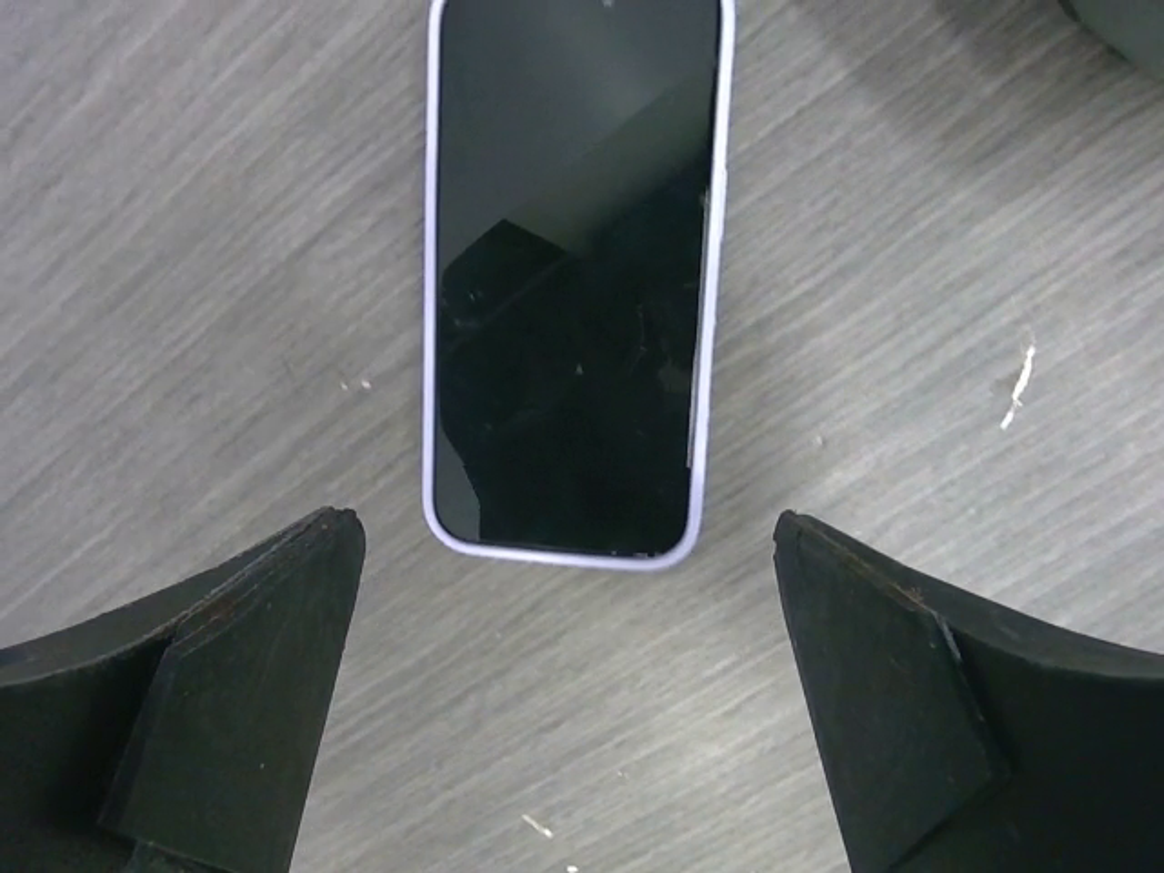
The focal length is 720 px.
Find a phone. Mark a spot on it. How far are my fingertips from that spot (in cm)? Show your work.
Where the fingertips would meet: at (567, 528), depth ≈ 14.9 cm
Phone: at (575, 164), depth ≈ 17.7 cm
Forward = object depth − fingertip depth = 17.7 − 14.9 = 2.8 cm
Right of the fingertips ≈ 0.1 cm
Down from the fingertips ≈ -8.7 cm
Straight-line distance = √(forward² + right² + down²) = √(2.8² + 0.1² + (-8.7)²) = 9.1 cm
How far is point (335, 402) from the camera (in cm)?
20.6
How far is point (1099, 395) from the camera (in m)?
0.178
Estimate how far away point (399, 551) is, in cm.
21.1
